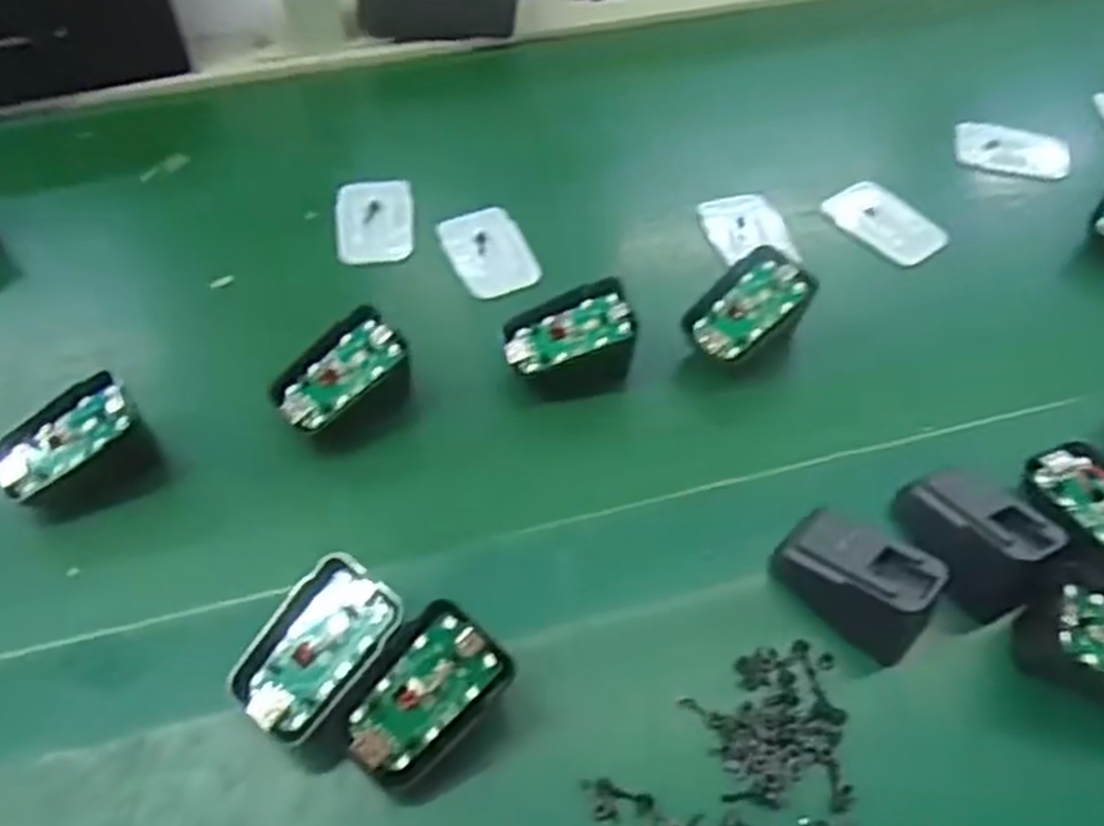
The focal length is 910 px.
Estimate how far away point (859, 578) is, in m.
0.376
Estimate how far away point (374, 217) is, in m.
0.552
